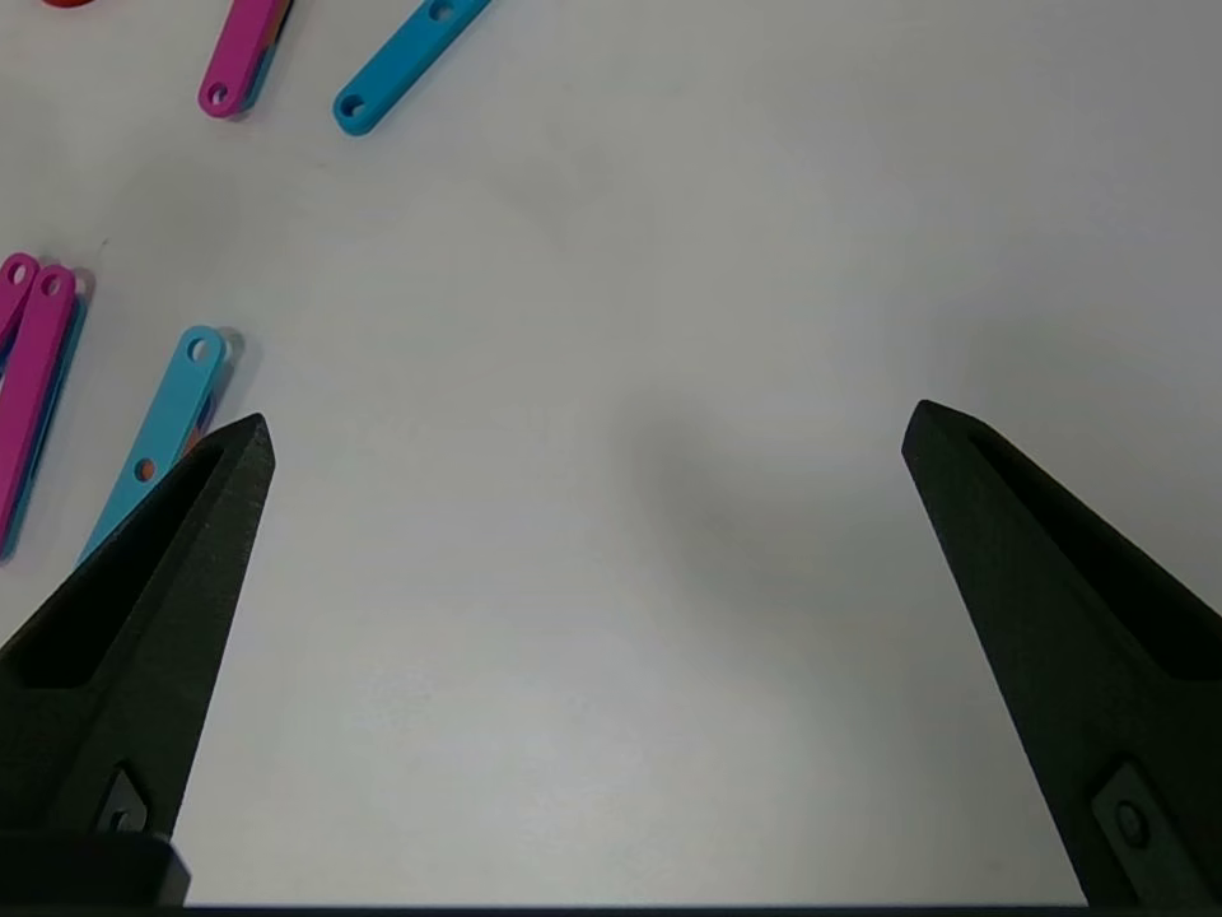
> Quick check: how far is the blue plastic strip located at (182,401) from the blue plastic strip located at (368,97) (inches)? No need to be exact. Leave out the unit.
5
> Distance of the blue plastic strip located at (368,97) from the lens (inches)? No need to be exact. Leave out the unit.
13
